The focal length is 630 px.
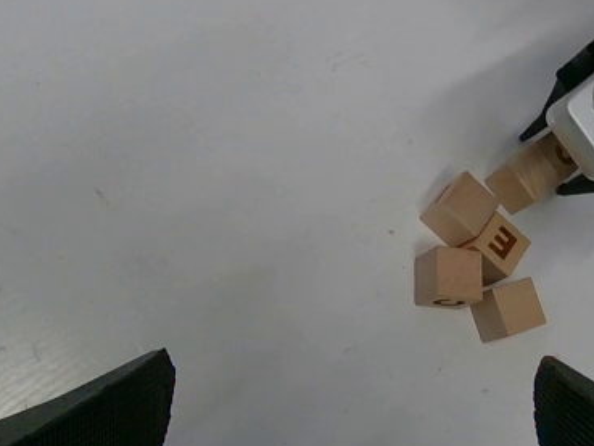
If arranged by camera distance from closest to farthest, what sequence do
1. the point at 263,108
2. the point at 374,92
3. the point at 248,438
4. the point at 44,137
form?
the point at 248,438, the point at 44,137, the point at 263,108, the point at 374,92

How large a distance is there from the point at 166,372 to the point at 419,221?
26.3 cm

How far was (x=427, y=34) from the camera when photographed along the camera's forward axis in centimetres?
43.5

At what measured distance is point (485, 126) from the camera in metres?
0.426

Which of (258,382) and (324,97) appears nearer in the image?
(258,382)

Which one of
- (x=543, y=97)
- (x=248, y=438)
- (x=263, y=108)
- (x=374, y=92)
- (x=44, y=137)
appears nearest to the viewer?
(x=248, y=438)

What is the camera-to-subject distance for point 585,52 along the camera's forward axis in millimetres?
330

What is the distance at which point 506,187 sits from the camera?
1.305ft

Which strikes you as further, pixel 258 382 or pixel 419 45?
pixel 419 45

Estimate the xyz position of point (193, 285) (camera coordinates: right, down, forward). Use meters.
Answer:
(-0.053, 0.034, 0.339)

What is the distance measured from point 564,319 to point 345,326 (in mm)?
155

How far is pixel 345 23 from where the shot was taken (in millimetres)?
419

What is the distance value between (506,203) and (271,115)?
161 mm

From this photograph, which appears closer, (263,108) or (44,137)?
(44,137)

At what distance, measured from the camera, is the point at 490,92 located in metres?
0.437

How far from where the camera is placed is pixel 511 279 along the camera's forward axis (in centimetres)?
39.4

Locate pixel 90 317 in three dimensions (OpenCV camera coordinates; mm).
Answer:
(-100, 47, 320)

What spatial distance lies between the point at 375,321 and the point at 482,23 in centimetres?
23.6

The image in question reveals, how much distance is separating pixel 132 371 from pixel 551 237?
349mm

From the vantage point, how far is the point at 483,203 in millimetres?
370

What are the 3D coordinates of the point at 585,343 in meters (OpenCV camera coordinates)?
(0.192, 0.080, 0.395)

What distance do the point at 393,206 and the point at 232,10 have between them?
0.496 feet

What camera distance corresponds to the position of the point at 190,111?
14.55 inches
